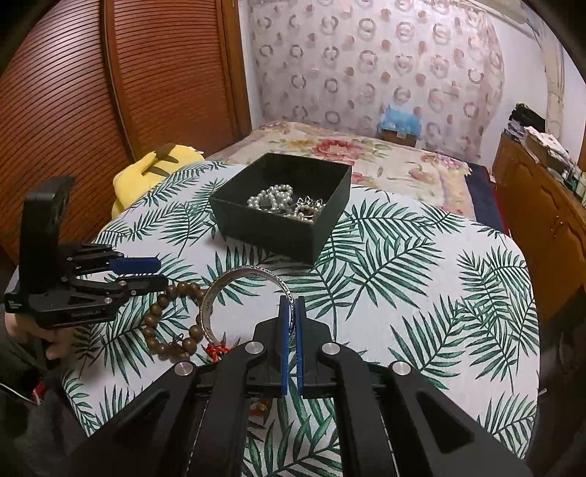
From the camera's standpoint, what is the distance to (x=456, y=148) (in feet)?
4.785

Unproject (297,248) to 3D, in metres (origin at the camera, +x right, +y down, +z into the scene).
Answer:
(0.006, 0.001, 0.225)

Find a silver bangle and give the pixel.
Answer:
(217, 287)

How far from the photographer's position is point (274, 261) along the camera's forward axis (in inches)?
9.55

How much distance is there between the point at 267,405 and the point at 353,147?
49.13 inches

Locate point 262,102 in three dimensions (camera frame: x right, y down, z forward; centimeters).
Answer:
(-30.2, -150.5, 199.6)

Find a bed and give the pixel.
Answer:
(348, 150)

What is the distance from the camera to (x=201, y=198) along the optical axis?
347mm

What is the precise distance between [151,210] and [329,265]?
1.050 feet

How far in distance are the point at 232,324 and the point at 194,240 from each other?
0.136 m

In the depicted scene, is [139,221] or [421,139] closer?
[139,221]

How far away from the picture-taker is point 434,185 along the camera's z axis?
2.785 ft

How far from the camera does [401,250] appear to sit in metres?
0.238

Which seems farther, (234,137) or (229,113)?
(234,137)

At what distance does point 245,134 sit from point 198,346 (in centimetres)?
144.6

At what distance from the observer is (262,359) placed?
0.076 m

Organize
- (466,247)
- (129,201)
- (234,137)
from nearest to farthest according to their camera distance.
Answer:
(466,247) < (129,201) < (234,137)

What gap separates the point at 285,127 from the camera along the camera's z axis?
1306mm

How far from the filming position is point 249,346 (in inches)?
3.12
